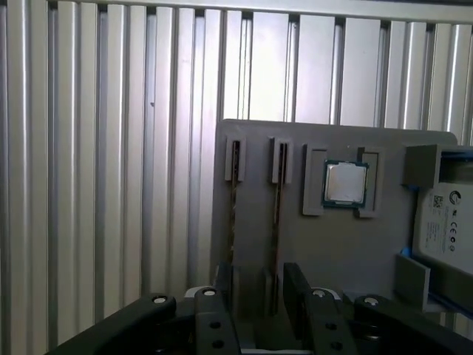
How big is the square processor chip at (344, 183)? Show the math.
Physical size ≈ 3.7 cm
Opposite edges: (343, 207), (346, 161)
Size in the image = √((346 − 343)² + (207 − 161)²) = 46 px
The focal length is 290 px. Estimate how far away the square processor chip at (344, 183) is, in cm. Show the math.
Distance from the camera = focal length × physical size / size in the image = 290 × 3.7 / 46 = 23.3 cm
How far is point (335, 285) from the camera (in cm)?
25.0
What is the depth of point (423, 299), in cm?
21.6
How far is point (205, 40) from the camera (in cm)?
24.1
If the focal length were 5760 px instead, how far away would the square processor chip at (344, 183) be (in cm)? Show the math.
Distance from the camera = focal length × physical size / size in the image = 5760 × 3.7 / 46 = 463.3 cm
